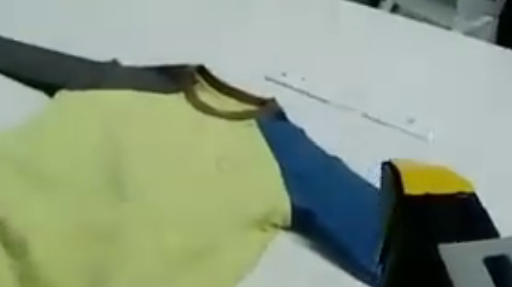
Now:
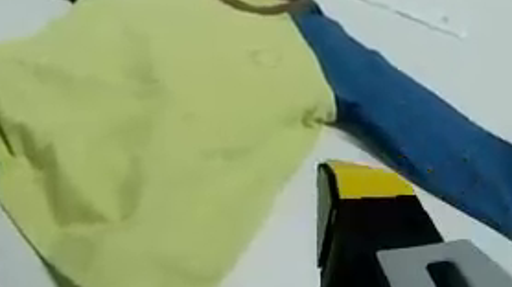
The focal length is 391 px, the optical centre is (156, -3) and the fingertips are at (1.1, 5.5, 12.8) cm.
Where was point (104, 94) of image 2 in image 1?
[77, 191]
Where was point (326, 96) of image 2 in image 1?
[283, 202]
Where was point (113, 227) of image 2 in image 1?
out of view
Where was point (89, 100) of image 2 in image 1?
[63, 196]
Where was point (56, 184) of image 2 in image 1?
[29, 272]
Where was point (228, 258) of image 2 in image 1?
out of view
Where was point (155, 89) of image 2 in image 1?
[125, 189]
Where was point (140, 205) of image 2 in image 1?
out of view
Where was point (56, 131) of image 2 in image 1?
[30, 223]
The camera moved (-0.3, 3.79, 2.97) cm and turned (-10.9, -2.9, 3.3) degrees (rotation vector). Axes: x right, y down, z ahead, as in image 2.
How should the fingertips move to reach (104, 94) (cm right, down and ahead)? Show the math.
Same point in image 1: (77, 191)
Lens distortion: too large to triangulate
Depth ≈ 34.8 cm
Right of the camera ≈ -4.8 cm
Down from the camera ≈ 8.9 cm
From the fingertips = (right, down, depth) - fingertips = (-4.8, 8.9, 34.8) - (1.1, 5.5, 12.8) = (-5.9, 3.4, 22.0) cm
Would the fingertips close on that exact spot? no
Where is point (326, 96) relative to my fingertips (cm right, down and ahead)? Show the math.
Same point in image 1: (283, 202)
Lens distortion: too large to triangulate
Depth ≈ 32.6 cm
Right of the camera ≈ 15.7 cm
Down from the camera ≈ 9.1 cm
From the fingertips = (right, down, depth) - fingertips = (15.7, 9.1, 32.6) - (1.1, 5.5, 12.8) = (14.6, 3.6, 19.8) cm
Would the fingertips close on that exact spot? no
